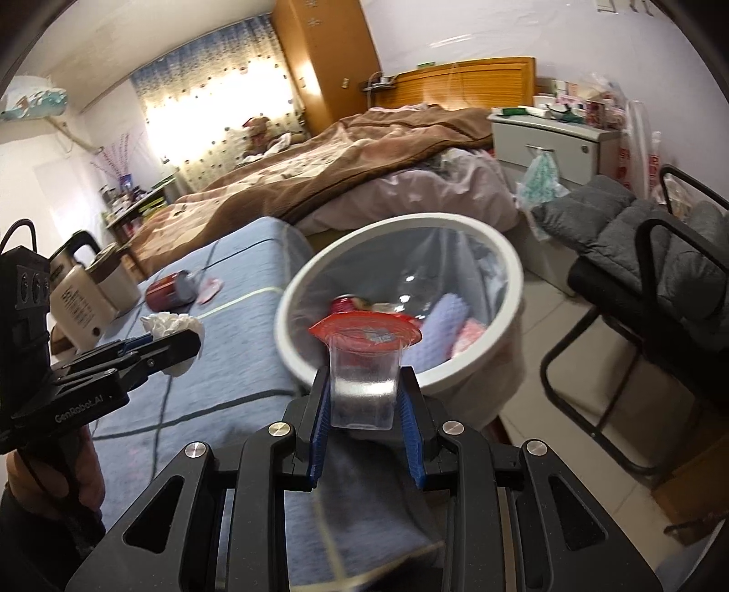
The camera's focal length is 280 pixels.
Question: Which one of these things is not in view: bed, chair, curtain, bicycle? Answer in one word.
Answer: Bicycle

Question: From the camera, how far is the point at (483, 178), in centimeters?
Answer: Approximately 76.4 centimeters

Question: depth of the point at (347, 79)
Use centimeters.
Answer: Approximately 165.9 centimeters

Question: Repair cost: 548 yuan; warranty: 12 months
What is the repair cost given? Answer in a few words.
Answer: 548 yuan

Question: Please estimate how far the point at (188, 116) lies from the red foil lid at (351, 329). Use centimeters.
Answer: Approximately 304.9 centimeters

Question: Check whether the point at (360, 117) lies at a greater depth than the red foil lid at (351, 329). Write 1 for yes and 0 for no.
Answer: 1

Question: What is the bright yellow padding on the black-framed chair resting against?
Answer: The padding is grey, not yellow.

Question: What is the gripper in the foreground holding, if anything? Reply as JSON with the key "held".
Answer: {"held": "clear plastic cup with a red lid"}

